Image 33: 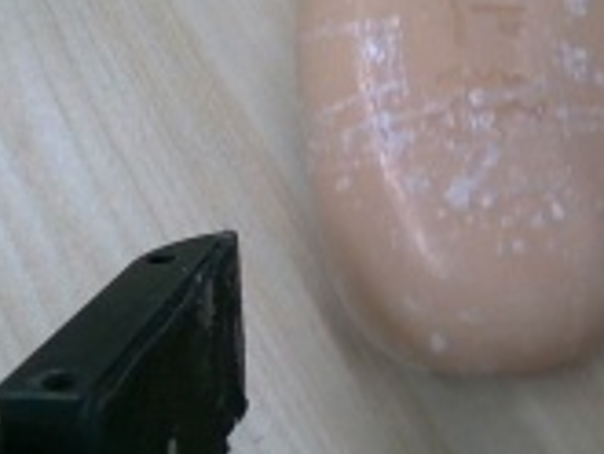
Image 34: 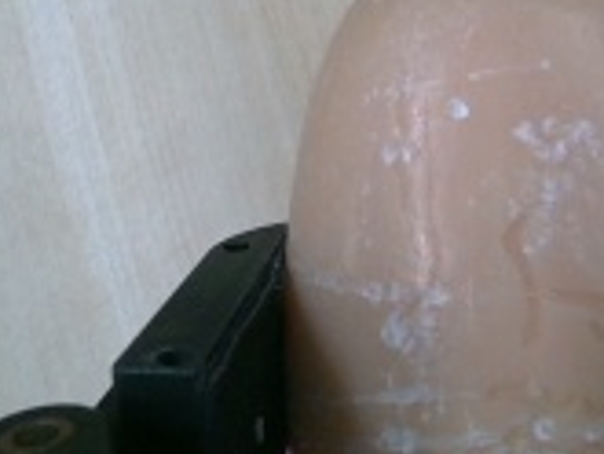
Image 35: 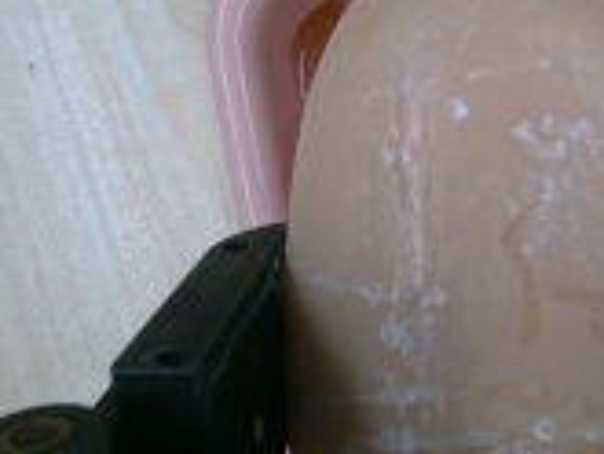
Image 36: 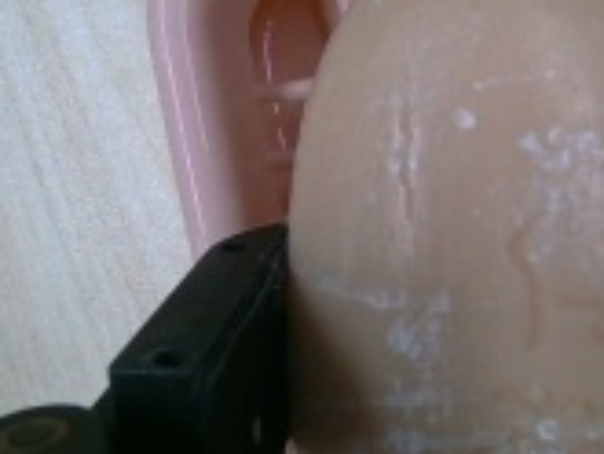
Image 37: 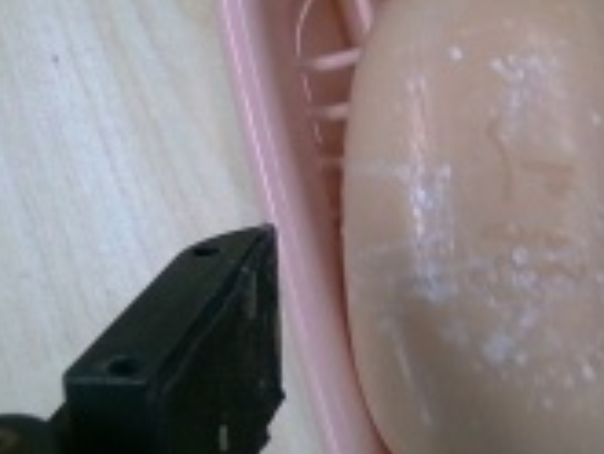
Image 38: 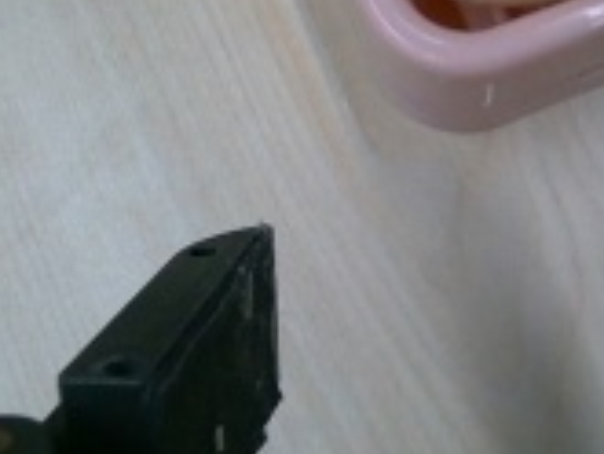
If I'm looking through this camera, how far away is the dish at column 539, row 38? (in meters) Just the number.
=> 0.126
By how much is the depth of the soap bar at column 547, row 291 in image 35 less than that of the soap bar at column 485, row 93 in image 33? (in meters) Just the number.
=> 0.044
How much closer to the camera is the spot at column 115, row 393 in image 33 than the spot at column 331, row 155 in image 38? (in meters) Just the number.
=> 0.098
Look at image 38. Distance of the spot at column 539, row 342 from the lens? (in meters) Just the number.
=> 0.154
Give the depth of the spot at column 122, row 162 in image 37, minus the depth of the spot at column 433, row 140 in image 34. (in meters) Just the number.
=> 0.105
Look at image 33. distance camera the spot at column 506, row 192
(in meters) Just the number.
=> 0.110
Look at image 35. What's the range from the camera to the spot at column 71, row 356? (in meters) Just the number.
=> 0.162
